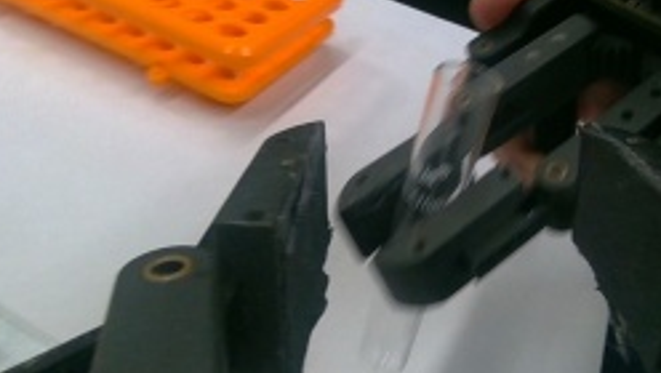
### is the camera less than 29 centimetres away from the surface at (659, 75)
yes

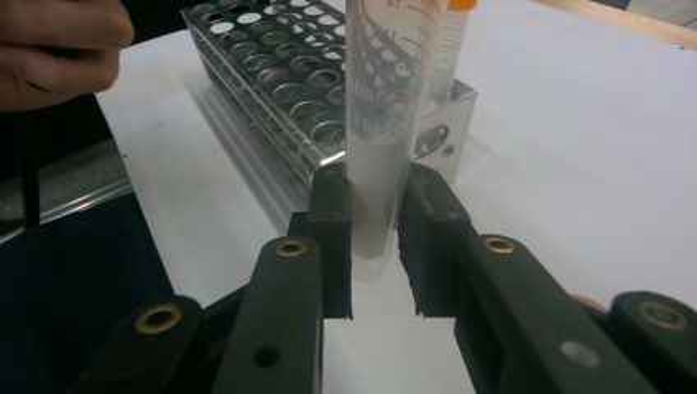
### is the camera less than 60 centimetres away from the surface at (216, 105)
yes

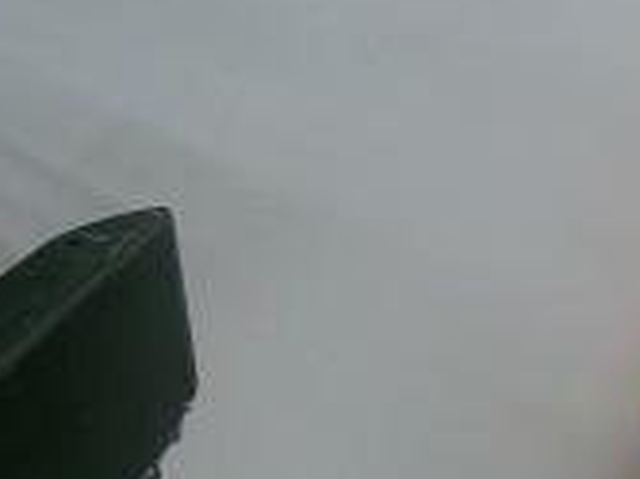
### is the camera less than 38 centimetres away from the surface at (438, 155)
yes

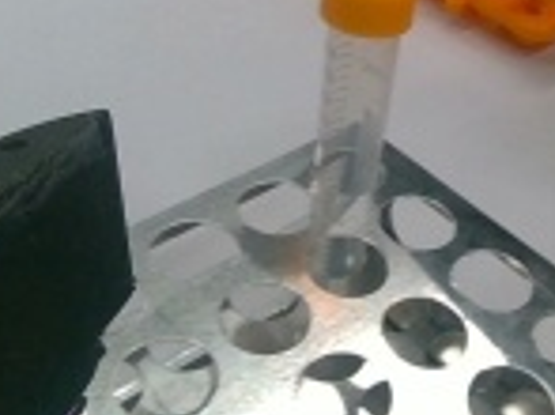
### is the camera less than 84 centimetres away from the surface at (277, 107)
yes

